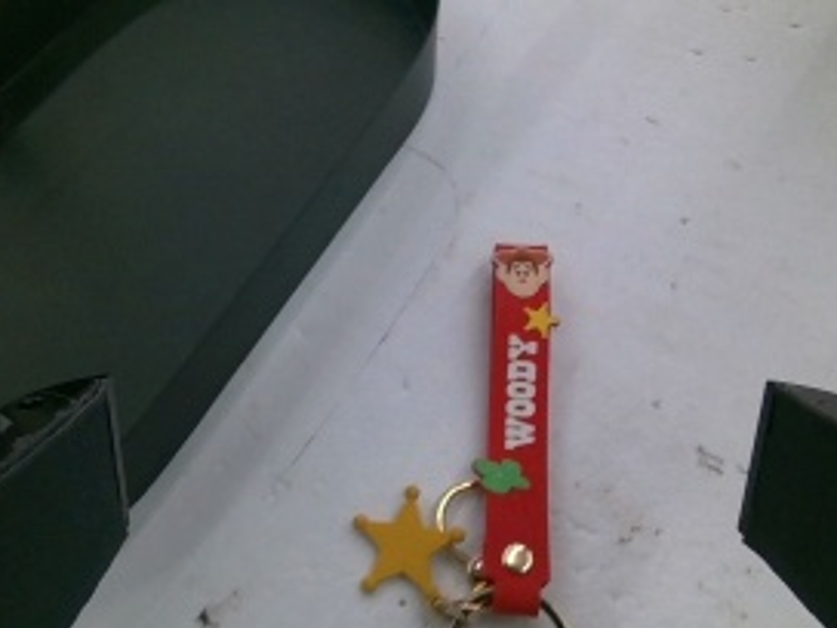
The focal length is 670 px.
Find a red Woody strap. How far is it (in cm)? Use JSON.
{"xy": [512, 469], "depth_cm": 18.1}
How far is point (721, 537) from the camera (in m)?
0.181
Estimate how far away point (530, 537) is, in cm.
17.3
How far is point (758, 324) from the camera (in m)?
0.207
